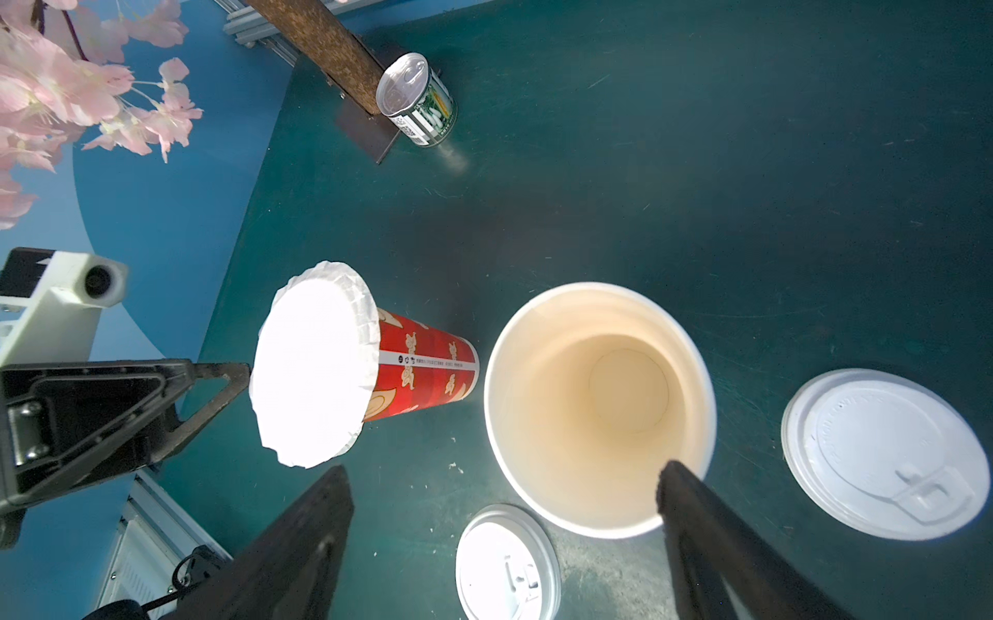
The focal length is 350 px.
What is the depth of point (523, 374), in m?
0.171
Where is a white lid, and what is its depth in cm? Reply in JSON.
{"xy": [508, 577], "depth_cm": 27.9}
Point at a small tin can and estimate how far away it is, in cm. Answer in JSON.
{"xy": [415, 99], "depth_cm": 38.3}
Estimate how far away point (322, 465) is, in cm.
40.5
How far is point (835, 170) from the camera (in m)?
0.261
